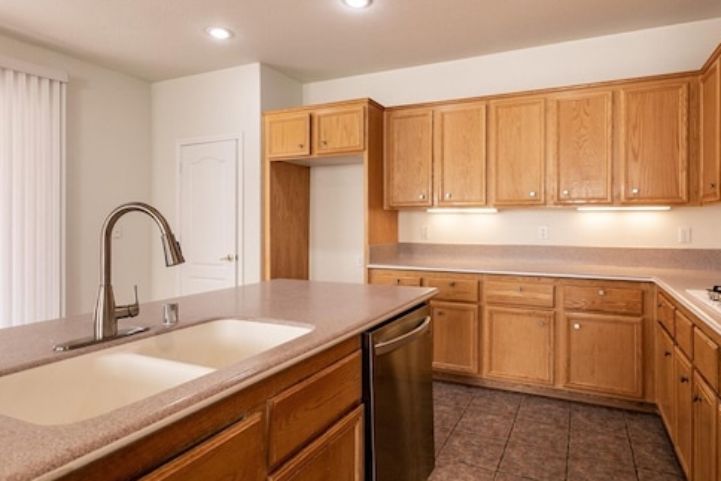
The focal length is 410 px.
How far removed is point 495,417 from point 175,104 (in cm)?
417

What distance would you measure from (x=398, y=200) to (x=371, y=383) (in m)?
2.37

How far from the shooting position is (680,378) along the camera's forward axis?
1.91 m

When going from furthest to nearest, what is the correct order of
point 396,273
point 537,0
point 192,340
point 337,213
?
point 337,213 → point 396,273 → point 537,0 → point 192,340

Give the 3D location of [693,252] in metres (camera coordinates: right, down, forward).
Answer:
(2.47, 0.09, 2.87)

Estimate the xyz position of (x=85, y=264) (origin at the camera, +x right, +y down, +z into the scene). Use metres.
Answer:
(-2.49, 0.21, 4.04)

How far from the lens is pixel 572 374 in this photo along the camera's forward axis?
9.18 feet

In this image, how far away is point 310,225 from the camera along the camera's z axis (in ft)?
14.4

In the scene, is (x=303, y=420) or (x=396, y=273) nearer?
(x=303, y=420)

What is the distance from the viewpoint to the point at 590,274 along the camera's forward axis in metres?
2.71

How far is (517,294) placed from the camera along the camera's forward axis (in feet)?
9.67

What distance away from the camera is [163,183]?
4.56 m

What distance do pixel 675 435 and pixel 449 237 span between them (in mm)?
2188

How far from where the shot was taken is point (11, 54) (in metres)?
3.47

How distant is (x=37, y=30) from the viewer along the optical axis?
3331 mm

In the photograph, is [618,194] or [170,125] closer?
[618,194]

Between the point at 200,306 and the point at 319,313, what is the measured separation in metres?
0.54

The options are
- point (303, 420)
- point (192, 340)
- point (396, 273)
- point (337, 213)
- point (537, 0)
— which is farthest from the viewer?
point (337, 213)

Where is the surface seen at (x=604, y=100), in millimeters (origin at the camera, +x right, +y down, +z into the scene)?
(1794, -1030, 2853)

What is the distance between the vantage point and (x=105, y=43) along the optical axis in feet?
11.7

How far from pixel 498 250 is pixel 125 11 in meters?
3.36

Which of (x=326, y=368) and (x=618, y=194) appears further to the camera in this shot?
(x=618, y=194)

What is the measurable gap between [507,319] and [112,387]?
250cm
